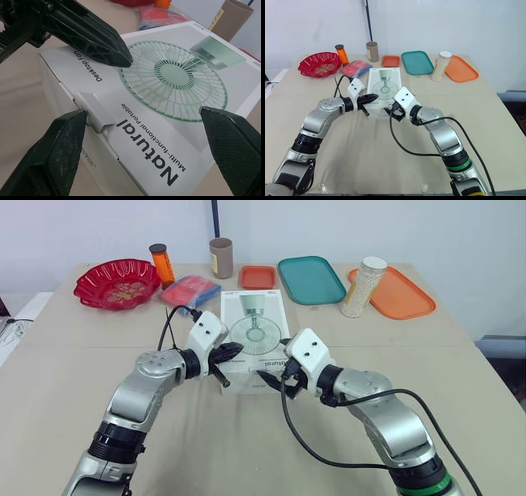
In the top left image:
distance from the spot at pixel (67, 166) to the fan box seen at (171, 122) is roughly 8 cm
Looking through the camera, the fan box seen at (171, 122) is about 12 cm away.
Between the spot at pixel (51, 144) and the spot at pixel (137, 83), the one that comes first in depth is the spot at pixel (51, 144).
